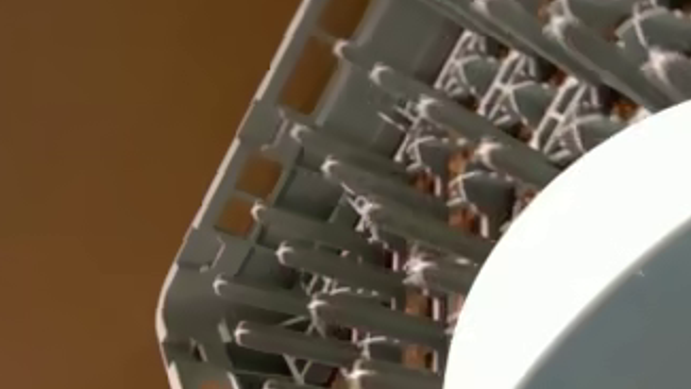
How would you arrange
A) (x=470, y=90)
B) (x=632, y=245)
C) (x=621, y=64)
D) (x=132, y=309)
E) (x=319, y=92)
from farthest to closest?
(x=132, y=309), (x=319, y=92), (x=470, y=90), (x=621, y=64), (x=632, y=245)

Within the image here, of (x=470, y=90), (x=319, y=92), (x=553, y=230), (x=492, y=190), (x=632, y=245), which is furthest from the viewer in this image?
(x=319, y=92)

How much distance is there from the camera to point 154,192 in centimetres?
59.4

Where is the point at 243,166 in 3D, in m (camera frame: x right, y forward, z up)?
(-0.063, 0.453, 0.017)

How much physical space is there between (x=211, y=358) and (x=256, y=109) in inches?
6.18

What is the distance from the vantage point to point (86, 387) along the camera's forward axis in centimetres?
64.5

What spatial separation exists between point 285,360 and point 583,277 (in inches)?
16.26

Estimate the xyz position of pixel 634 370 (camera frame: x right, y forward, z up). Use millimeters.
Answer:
(51, 114, -31)

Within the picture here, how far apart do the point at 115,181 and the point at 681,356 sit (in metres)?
0.53

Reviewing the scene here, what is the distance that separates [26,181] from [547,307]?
1.817ft

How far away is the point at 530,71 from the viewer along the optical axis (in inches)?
14.30

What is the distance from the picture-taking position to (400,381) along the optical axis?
1.094ft

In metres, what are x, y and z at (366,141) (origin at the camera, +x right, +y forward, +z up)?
(0.015, 0.451, 0.034)

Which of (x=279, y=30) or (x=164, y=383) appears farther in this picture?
(x=164, y=383)

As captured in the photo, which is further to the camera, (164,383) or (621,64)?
(164,383)

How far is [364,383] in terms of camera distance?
33.2 cm

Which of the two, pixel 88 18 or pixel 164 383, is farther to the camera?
pixel 164 383

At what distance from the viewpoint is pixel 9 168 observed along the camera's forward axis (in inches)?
21.88

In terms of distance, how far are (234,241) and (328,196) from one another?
6.7 cm

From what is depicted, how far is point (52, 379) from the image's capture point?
63.2 cm

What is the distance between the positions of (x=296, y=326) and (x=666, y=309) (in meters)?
0.35

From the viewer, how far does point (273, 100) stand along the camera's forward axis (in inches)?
17.29

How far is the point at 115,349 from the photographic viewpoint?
2.099ft
